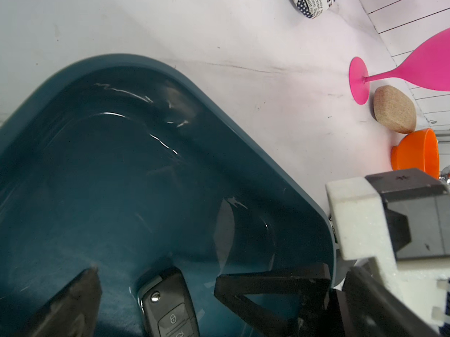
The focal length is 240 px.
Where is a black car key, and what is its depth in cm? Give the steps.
Pixel: (165, 302)
Edges: (144, 320), (193, 307)
Span in the image = √((193 − 144)² + (320 − 307)²) = 51 px
Real span ≈ 3.4 cm
Depth = focal length × real span / span in the image = 240 × 3.4 / 51 = 16.0 cm
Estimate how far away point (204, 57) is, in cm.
21.4
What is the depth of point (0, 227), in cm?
12.6
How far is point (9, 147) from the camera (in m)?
0.087
